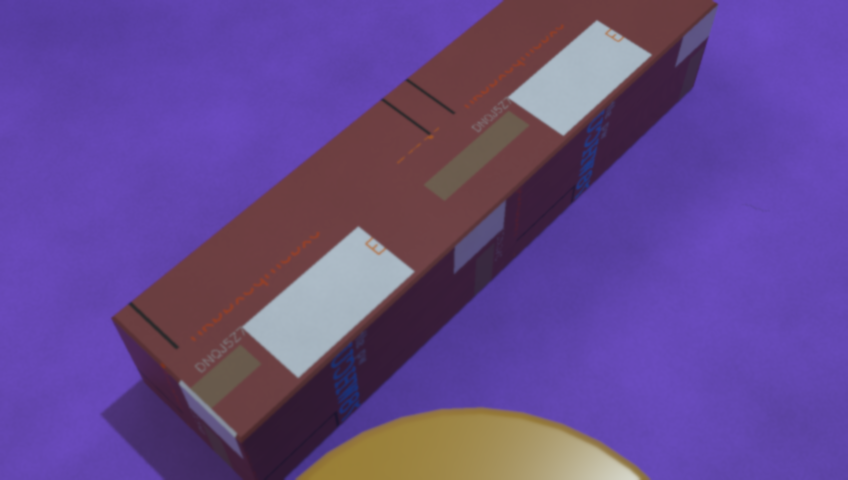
Q: between point (x=218, y=207) and the box located at (x=403, y=221) which is further from camera
Reply in plain English.
A: Of point (x=218, y=207) and the box located at (x=403, y=221), the one farther from the camera is point (x=218, y=207).
Q: Estimate how far from the lens point (x=228, y=321) is. Reply in plain English.
A: From the lens, point (x=228, y=321) is about 10.4 inches away.
Q: What's the camera depth reading for point (x=533, y=125)? Reply in plain English.
A: From where the picture was taken, point (x=533, y=125) is about 11.7 inches away.
Q: Depth estimate for point (x=510, y=219), please. Reply in plain English.
A: From the lens, point (x=510, y=219) is about 11.7 inches away.
Q: What's the camera depth reading for point (x=417, y=149)? Reply in plain English.
A: Point (x=417, y=149) is at a depth of 11.5 inches.
